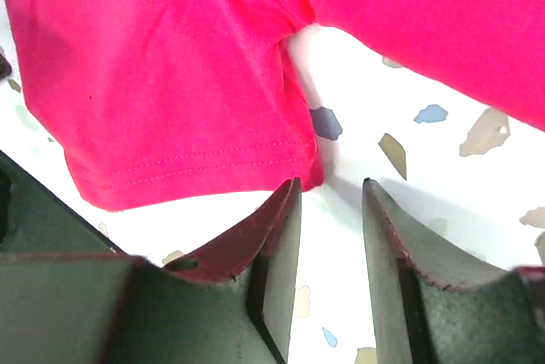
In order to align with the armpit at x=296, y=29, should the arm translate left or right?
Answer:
left
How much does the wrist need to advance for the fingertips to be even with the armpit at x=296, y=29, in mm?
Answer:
about 40 mm
